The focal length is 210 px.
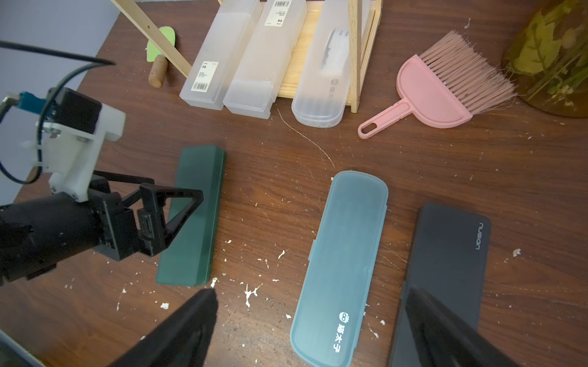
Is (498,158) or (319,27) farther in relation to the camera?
(319,27)

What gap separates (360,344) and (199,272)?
0.22 meters

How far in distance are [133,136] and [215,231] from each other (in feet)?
0.97

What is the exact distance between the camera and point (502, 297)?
223 mm

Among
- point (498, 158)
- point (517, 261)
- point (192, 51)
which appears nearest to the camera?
point (517, 261)

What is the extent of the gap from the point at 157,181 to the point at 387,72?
43.9cm

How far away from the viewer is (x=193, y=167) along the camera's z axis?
0.34 m

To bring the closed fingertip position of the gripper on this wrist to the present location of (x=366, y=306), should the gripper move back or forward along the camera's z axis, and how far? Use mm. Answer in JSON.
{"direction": "forward", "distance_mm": 153}

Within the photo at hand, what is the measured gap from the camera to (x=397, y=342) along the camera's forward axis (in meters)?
0.21

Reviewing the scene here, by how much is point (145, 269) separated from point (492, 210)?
0.50 m

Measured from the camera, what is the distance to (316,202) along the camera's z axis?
0.975ft

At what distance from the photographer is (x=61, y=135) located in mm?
177

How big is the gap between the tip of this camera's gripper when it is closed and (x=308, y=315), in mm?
177

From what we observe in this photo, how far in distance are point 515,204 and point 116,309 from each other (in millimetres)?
572

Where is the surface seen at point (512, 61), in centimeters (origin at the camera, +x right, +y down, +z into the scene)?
(28.1, -15.3, 27.3)

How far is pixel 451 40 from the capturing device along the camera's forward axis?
317mm

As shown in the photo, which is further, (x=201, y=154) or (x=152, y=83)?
(x=152, y=83)

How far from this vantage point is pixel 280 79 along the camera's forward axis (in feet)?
1.09

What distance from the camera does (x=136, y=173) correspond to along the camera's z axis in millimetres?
397

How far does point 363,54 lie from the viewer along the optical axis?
32.6cm

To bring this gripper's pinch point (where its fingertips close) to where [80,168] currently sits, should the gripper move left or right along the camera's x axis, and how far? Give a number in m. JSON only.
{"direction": "left", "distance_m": 0.207}

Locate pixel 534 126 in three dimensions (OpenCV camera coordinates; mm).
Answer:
(299, -69, 263)

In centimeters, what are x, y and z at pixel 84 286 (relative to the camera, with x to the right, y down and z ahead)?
(-36.7, 16.2, 34.8)

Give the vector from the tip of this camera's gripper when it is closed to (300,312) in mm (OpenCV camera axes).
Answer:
(-1, 93, 152)

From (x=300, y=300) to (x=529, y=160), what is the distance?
0.32 meters

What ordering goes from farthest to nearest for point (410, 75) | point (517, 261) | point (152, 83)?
point (152, 83) → point (410, 75) → point (517, 261)
